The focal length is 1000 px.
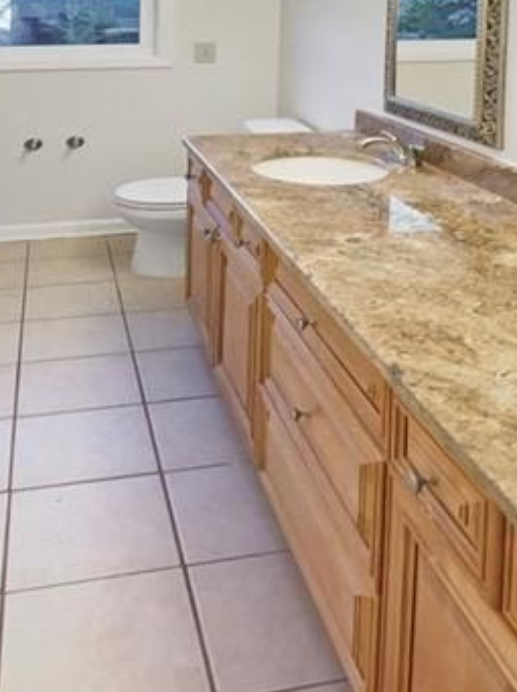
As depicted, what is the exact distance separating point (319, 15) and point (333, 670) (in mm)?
3184

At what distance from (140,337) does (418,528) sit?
102 inches

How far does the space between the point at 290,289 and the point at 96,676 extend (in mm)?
882

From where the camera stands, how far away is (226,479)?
109 inches

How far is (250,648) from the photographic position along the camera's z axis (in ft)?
6.74

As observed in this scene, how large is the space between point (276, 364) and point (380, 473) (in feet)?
2.55

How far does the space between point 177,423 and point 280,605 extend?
3.36ft

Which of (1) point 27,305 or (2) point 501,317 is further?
(1) point 27,305

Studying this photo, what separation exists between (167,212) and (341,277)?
8.30ft

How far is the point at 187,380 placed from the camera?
11.3ft

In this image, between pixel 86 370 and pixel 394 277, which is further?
pixel 86 370

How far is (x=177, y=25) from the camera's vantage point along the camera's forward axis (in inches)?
203

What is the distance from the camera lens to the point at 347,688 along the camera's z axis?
193cm

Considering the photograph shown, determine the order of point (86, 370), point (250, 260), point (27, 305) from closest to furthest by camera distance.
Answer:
point (250, 260) < point (86, 370) < point (27, 305)

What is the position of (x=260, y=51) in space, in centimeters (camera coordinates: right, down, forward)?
(1, -151, 526)

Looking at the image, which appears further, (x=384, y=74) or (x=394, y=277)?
(x=384, y=74)

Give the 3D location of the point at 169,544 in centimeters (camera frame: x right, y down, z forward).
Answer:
(-22, 49, 243)

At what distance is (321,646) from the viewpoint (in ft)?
6.77

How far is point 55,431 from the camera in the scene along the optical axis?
3055mm

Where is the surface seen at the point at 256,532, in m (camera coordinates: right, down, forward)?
(-0.01, 0.47, 2.50)

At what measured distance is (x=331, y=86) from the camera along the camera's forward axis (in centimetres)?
424

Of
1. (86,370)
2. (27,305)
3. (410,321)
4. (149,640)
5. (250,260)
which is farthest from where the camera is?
(27,305)

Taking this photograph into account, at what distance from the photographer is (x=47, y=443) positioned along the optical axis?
2975mm
